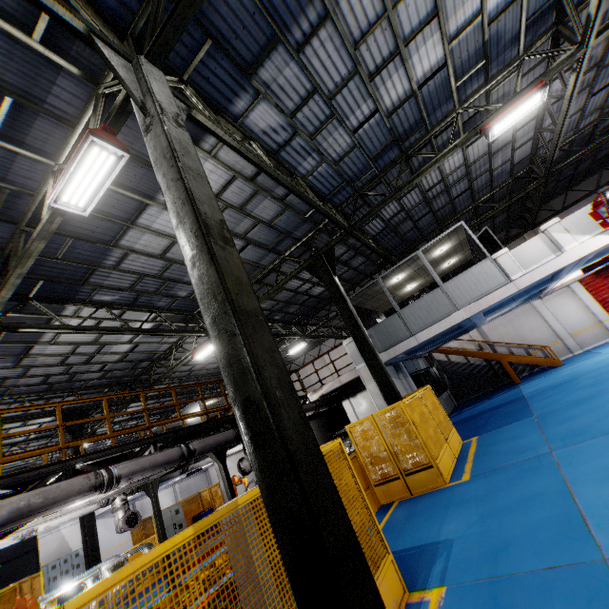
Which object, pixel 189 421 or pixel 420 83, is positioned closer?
pixel 420 83

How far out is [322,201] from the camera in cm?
1040

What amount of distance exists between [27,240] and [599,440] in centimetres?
1353

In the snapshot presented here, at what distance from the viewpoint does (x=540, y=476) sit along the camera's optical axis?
5938mm

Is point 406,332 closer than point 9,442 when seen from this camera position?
Yes

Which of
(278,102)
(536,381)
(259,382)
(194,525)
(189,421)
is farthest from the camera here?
(189,421)

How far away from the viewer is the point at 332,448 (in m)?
4.93

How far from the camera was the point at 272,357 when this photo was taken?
9.17ft

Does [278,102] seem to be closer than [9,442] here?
Yes

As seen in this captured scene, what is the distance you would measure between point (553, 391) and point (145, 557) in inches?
588

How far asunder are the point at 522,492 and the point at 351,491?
3.51 meters

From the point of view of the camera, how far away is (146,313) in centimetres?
1219

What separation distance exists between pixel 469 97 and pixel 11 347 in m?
17.1

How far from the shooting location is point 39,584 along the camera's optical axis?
34.5 feet

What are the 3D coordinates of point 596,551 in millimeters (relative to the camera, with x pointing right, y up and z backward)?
(3425, -2900, -3576)

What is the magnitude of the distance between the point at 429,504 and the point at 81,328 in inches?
427

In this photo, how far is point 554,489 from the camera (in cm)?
526

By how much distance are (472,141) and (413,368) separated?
38.4 ft

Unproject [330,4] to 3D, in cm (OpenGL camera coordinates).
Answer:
(49, 562, -570)

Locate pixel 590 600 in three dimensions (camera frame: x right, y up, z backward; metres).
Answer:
(2.84, -2.94, -3.02)

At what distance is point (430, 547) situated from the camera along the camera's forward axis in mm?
5301

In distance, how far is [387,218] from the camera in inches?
536

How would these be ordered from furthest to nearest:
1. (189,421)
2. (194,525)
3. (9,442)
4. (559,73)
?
1. (189,421)
2. (9,442)
3. (559,73)
4. (194,525)
